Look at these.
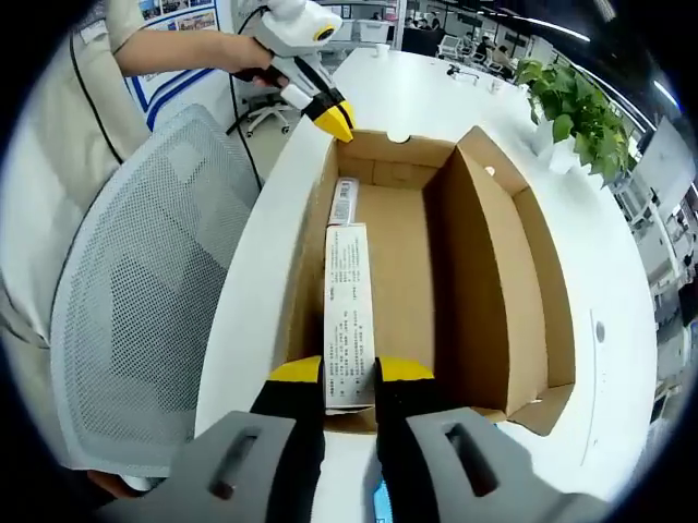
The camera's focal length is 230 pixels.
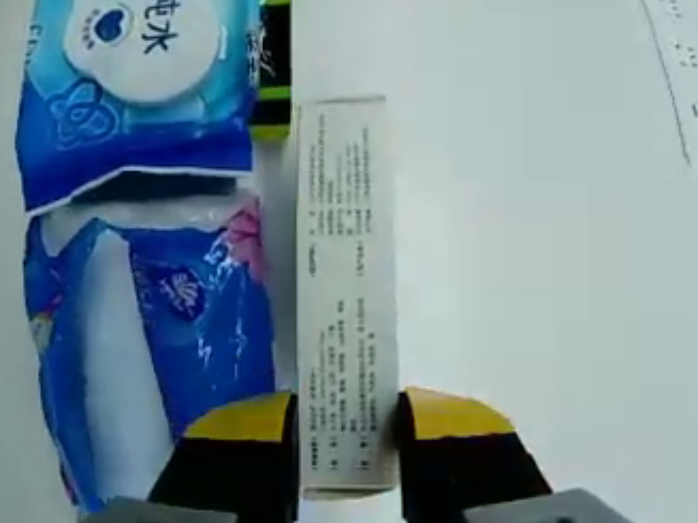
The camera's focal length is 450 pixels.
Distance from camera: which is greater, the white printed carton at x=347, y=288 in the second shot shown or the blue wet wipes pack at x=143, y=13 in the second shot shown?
the blue wet wipes pack

